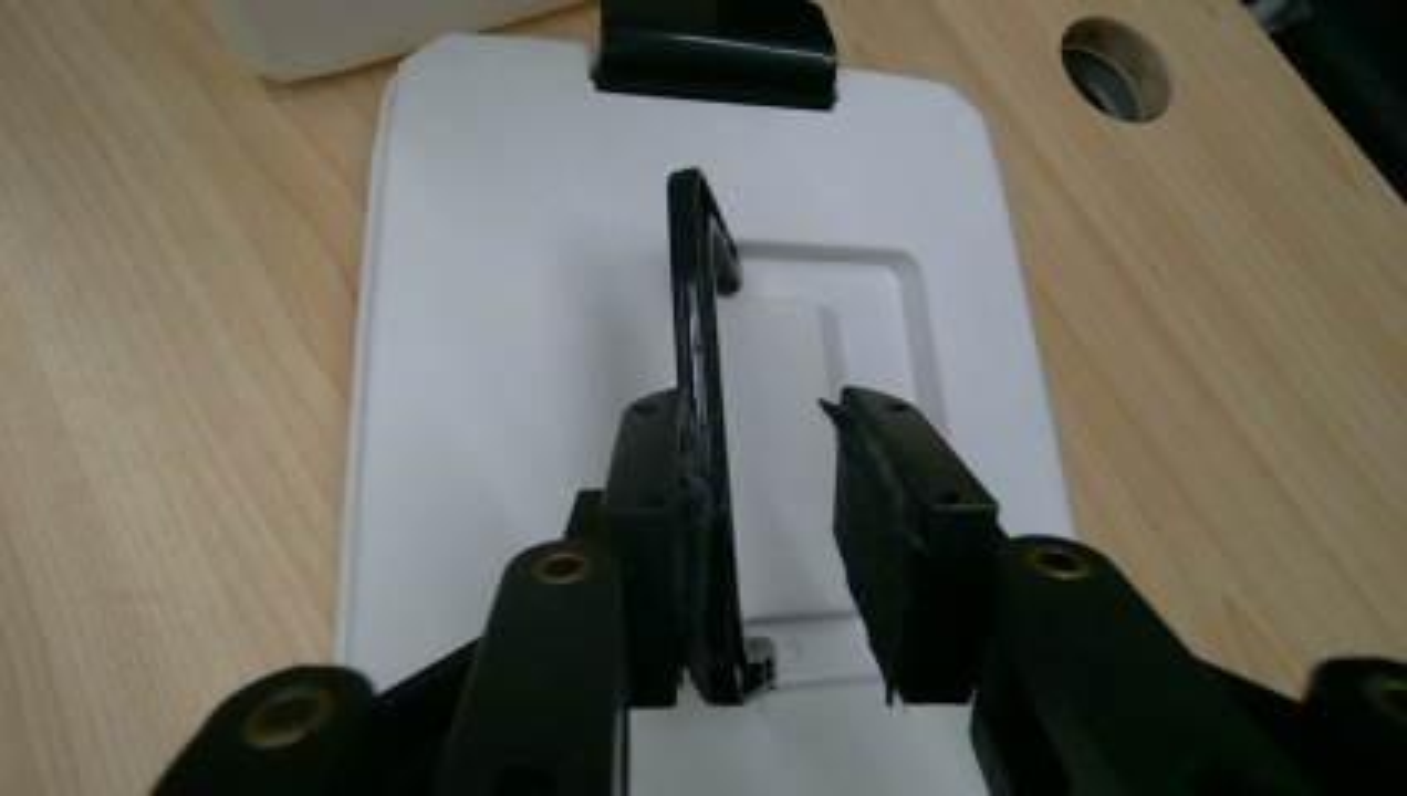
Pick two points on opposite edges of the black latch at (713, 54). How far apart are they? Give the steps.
Physical size ~ 6.4 cm
Edges: (602, 54), (834, 54)
Apparent size = 834 - 602 = 232 px
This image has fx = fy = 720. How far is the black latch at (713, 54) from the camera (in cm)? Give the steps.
Distance from the camera = focal length * physical size / apparent size = 720 * 6.4 / 232 = 19.9 cm
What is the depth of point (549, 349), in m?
0.168
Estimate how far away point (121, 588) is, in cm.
16.0
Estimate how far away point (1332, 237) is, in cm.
27.7
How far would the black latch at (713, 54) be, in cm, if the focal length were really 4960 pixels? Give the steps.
Distance from the camera = focal length * physical size / apparent size = 4960 * 6.4 / 232 = 136.8 cm
